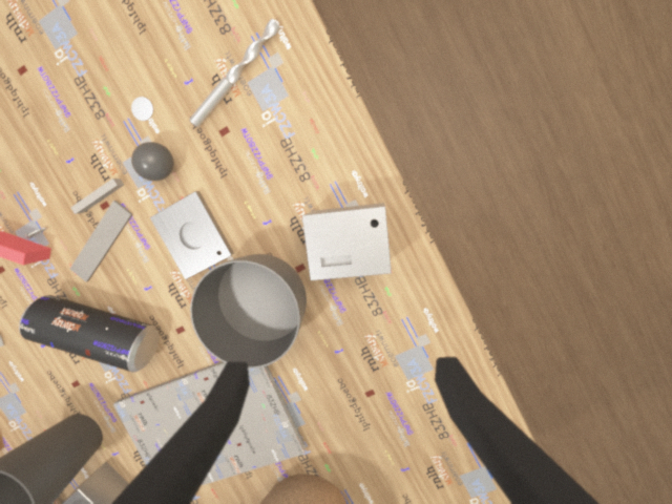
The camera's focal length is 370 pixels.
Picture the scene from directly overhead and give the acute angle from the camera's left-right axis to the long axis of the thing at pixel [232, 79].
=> approximately 45 deg
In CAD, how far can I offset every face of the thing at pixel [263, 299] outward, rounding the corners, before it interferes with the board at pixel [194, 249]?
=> approximately 0.006 m
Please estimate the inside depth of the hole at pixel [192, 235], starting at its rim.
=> approximately 0.005 m
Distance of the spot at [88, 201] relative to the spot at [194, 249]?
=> approximately 0.127 m
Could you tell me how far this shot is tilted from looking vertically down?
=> approximately 12 deg
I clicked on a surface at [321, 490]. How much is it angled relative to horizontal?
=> approximately 76 deg
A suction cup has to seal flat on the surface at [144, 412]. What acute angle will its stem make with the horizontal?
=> approximately 90 deg
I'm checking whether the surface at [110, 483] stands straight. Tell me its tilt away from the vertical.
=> approximately 0 deg
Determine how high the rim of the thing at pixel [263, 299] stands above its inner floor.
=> approximately 0.054 m
